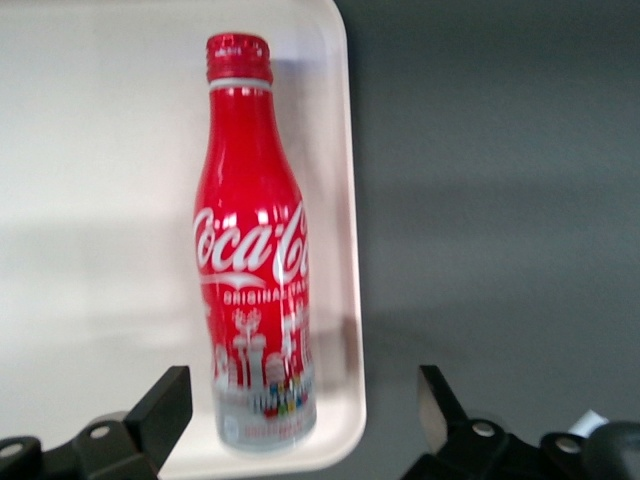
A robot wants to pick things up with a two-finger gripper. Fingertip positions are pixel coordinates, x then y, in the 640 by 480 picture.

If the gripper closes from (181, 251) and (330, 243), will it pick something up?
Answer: Yes

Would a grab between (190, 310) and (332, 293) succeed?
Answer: Yes

